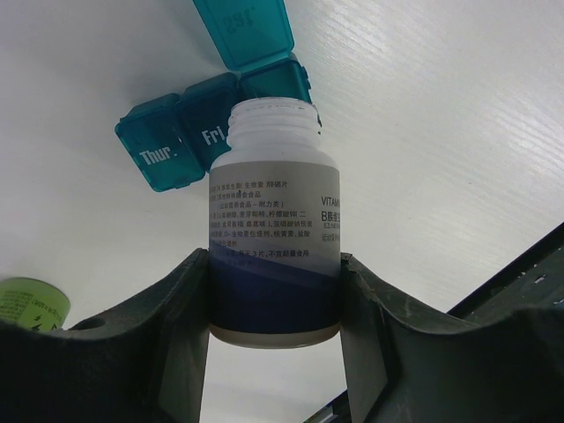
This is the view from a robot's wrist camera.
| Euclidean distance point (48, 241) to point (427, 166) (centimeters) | 23.6 |
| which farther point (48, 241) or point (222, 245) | point (48, 241) |
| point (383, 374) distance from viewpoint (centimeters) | 7.7 |
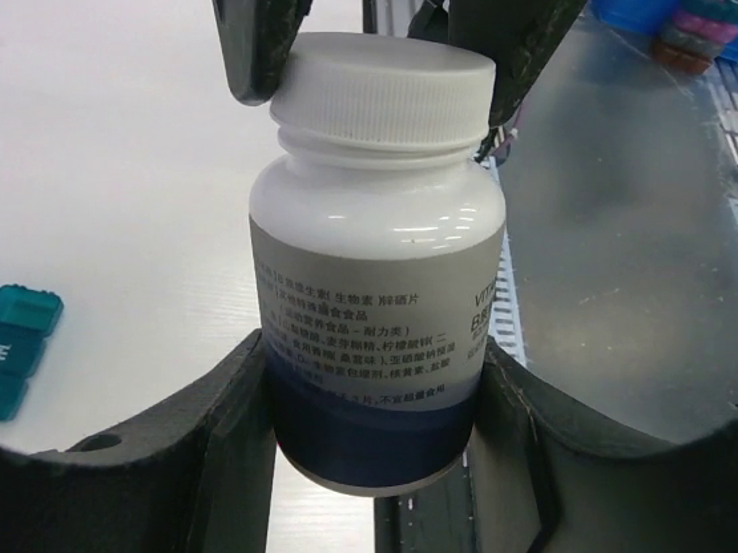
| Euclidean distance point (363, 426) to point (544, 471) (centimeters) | 3.9 |
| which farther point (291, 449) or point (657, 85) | point (657, 85) |
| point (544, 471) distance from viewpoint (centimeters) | 7.3 |
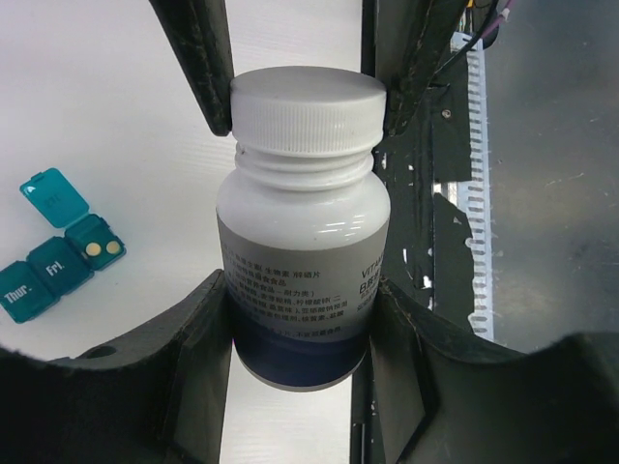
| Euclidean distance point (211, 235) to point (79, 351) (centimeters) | 13.3 |
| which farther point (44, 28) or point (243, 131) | point (44, 28) |
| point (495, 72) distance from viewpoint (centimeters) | 42.4 |
